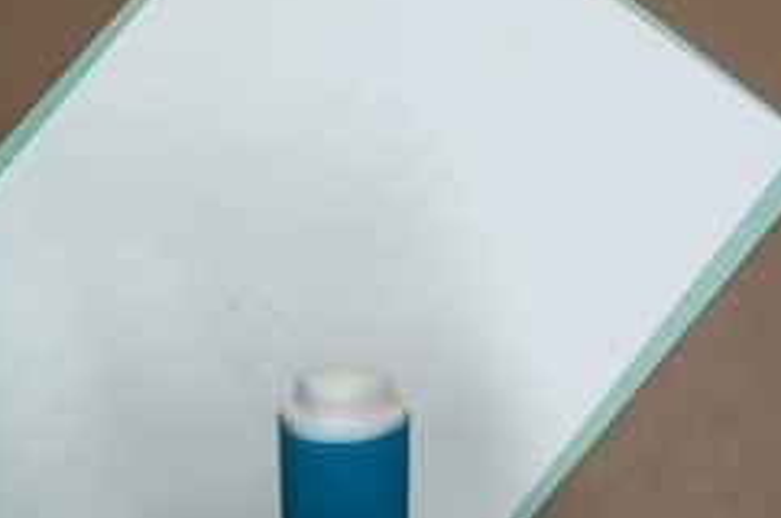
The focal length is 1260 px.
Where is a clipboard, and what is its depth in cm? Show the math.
Position in the image: (374, 131)
Edge pixels: (51, 92), (527, 517)
Size in the image = √((527 - 51)² + (517 - 92)²) = 638 px
True size ≈ 22.0 cm
Depth = focal length × true size / size in the image = 1260 × 22.0 / 638 = 43.4 cm
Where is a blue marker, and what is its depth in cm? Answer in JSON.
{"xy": [345, 416], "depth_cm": 14.8}
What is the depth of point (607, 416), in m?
0.41
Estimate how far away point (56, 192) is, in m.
0.43
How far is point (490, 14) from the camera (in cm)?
43.5
